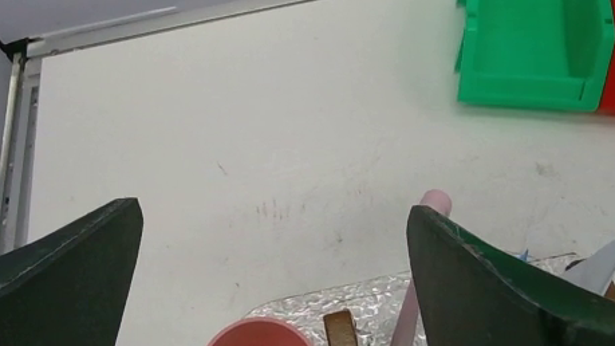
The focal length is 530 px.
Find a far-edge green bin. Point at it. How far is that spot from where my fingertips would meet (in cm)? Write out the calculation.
Where the fingertips would meet: pixel (271, 214), depth ≈ 14.9 cm
Far-edge green bin: pixel (540, 32), depth ≈ 53.6 cm
Forward = object depth - fingertip depth = 53.6 - 14.9 = 38.7 cm
Right of the fingertips ≈ 26.2 cm
Down from the fingertips ≈ -14.0 cm
Total distance = sqrt(forward^2 + right^2 + down^2) = sqrt(38.7^2 + 26.2^2 + (-14.0)^2) = 48.8 cm
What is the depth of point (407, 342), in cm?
36.2
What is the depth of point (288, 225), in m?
0.471
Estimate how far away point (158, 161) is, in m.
0.519
